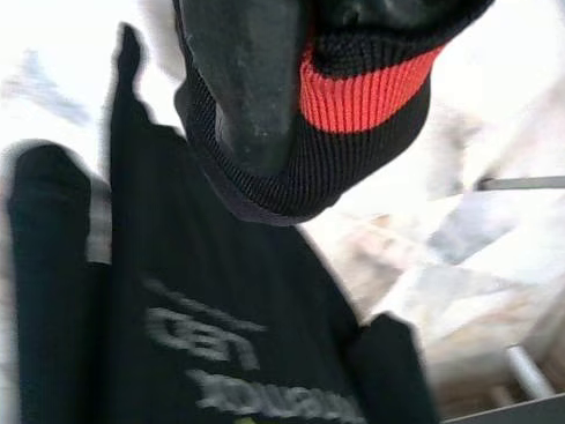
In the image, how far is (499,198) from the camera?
105.5 cm

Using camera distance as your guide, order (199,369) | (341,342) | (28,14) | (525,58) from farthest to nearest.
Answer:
(525,58), (28,14), (341,342), (199,369)

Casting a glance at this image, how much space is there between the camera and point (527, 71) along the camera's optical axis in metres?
0.864

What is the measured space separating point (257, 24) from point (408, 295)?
1.216 meters

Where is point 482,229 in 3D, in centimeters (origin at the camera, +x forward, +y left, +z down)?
(111.2, -47.8, 4.1)

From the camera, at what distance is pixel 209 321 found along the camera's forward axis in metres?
0.343

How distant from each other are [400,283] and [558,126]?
50.5 centimetres

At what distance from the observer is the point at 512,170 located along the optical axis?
101.0 centimetres

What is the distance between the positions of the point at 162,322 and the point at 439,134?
2.500ft

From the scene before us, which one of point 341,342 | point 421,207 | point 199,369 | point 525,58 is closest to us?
point 199,369

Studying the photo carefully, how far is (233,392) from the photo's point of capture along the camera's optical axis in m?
0.312

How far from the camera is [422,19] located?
0.256ft

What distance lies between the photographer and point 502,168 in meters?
1.000

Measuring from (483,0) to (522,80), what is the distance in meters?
0.926

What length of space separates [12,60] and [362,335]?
63.0cm

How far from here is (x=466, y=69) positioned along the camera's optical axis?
2.757 ft

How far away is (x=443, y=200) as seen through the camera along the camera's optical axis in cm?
103.0

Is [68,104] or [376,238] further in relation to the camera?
[376,238]

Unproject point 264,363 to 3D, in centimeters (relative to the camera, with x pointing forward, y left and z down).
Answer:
(36.0, 1.4, 11.6)

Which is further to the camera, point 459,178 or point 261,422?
point 459,178

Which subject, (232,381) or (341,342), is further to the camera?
(341,342)

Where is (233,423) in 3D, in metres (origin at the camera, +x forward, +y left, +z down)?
(0.292, 0.030, 0.132)

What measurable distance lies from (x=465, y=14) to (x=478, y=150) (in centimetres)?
96.1
